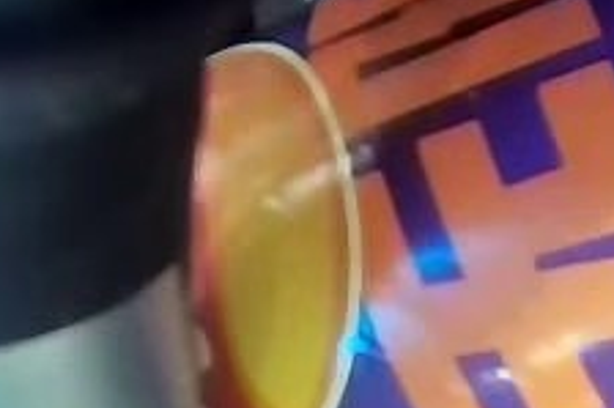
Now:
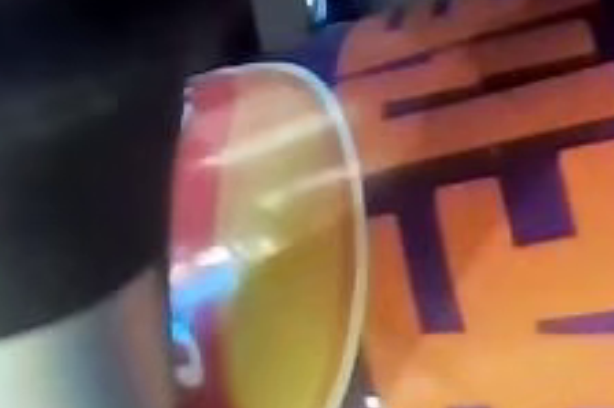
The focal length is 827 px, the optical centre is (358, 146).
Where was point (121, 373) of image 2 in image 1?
on the gripper
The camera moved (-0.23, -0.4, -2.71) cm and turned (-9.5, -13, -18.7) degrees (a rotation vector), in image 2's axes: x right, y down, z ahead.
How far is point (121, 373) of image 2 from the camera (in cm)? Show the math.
Match in image 1: it moves with the camera, so can't triangulate
Depth by eye ≈ 6.8 cm
